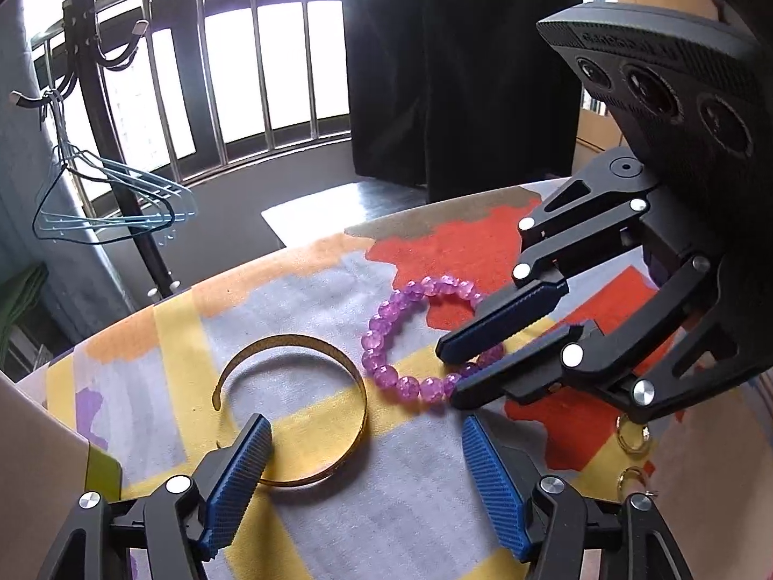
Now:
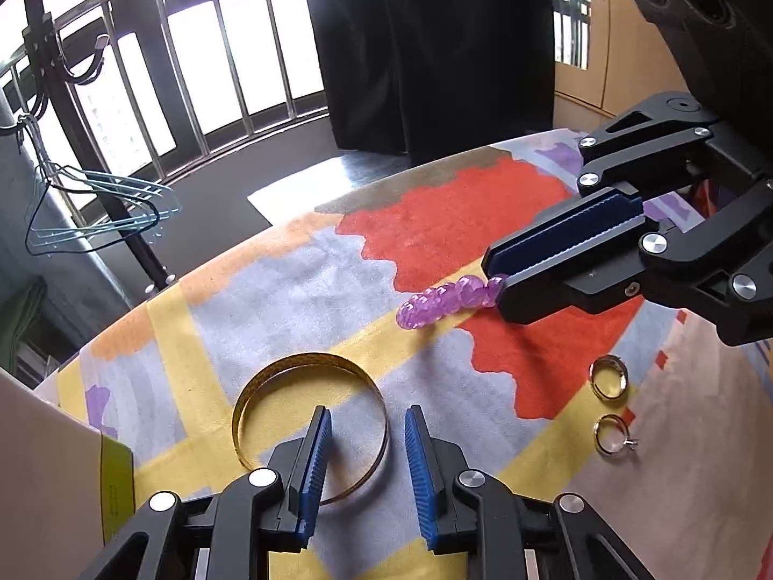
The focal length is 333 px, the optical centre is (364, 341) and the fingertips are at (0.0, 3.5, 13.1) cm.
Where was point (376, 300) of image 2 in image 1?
[407, 334]
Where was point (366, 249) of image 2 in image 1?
[398, 280]
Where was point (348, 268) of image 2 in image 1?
[378, 297]
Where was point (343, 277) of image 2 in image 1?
[373, 306]
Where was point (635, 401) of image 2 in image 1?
[655, 454]
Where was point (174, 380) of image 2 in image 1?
[177, 396]
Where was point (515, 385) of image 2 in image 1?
[547, 434]
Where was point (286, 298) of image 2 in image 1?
[310, 322]
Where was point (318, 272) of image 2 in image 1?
[345, 298]
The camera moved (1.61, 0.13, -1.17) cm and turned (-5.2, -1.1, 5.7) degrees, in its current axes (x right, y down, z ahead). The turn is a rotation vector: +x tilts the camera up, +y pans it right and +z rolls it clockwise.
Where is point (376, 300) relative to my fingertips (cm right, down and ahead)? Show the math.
In image 1: (407, 334)
Lens distortion: small
Without the rotation = (407, 334) rotated by (5.2, 1.1, -5.7) degrees = (411, 299)
Shift in x = 411 - 376 = 35 px
Pixels from centre = 411 - 364 = 47 px
Depth = (focal length * move right - pixels from centre * move ahead) / shift = (333 * 1.61 - 47 * (-1.17)) / 35 = (536.13 - (-54.99)) / 35 = 591.12 / 35 = 16.9 cm
Right of the camera = (x - centre x) * depth / focal length = (376 - 364) * 16.9 / 333 = 0.6 cm
Down from the camera = (y - centre y) * depth / focal length = (300 - 341) * 16.9 / 333 = -2.1 cm
Offset = (right, down, depth) - fingertips = (0.6, -2.1, 16.9) - (0.0, 3.5, 13.1) = (0.6, -5.6, 3.8) cm
If I closed now, would that point be between the fingertips? no
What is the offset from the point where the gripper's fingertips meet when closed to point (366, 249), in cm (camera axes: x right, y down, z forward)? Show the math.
In image 1: (398, 280)
Lens distortion: small
Without the rotation = (398, 280) rotated by (5.2, 1.1, -5.7) degrees = (397, 245)
Shift in x = 397 - 366 = 31 px
Pixels from centre = 397 - 364 = 33 px
Depth = (focal length * move right - pixels from centre * move ahead) / shift = (333 * 1.61 - 33 * (-1.17)) / 31 = (536.13 - (-38.61)) / 31 = 574.74 / 31 = 18.5 cm
Right of the camera = (x - centre x) * depth / focal length = (366 - 364) * 18.5 / 333 = 0.1 cm
Down from the camera = (y - centre y) * depth / focal length = (249 - 341) * 18.5 / 333 = -5.1 cm
Offset = (right, down, depth) - fingertips = (0.1, -5.1, 18.5) - (0.0, 3.5, 13.1) = (0.1, -8.6, 5.4) cm
If I closed now, would that point be between the fingertips? no
